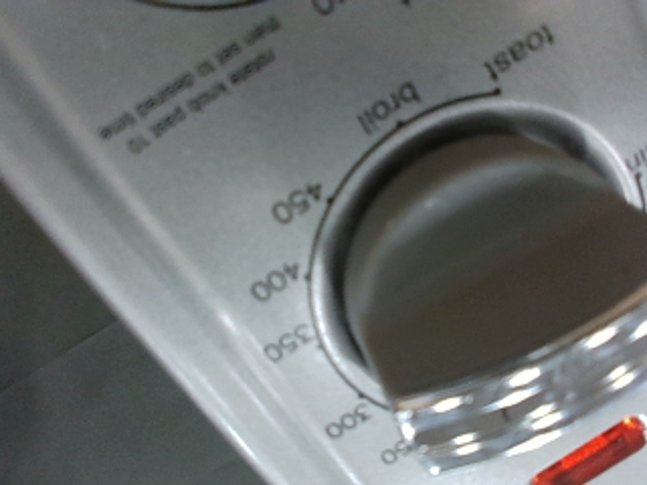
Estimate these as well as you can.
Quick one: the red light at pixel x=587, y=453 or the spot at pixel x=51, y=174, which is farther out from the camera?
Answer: red light at pixel x=587, y=453
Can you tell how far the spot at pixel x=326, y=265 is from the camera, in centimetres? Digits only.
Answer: 7.2
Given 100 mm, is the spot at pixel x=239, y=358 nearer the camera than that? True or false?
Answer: true
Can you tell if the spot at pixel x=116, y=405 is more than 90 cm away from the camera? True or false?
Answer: false
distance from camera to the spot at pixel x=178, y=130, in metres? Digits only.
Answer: 0.065
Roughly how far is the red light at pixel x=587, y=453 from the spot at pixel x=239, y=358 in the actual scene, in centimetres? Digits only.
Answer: 5.5
